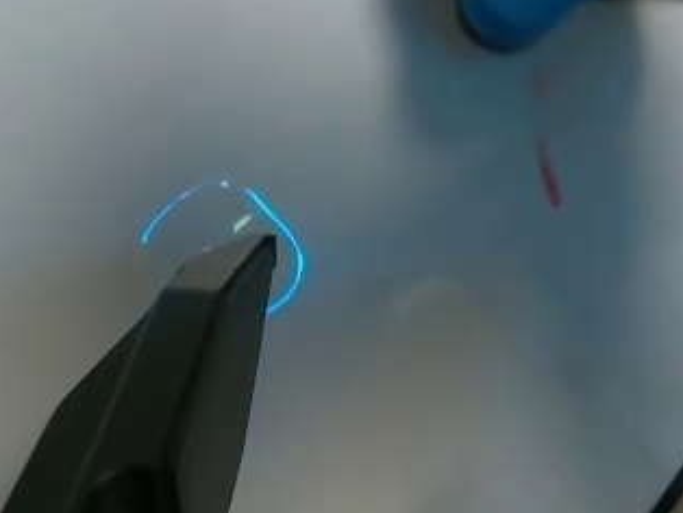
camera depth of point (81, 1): 16.4 centimetres
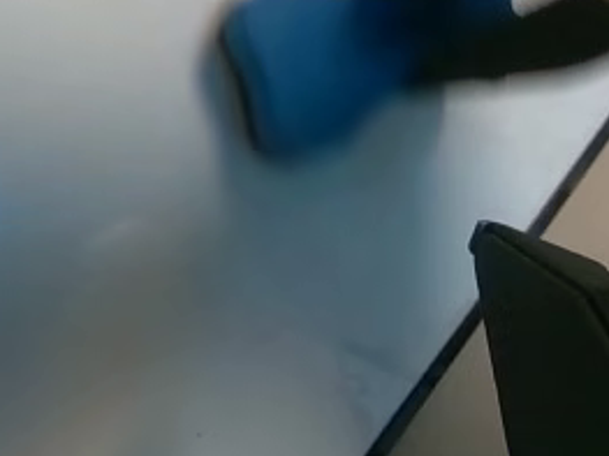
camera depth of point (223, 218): 19.9 centimetres
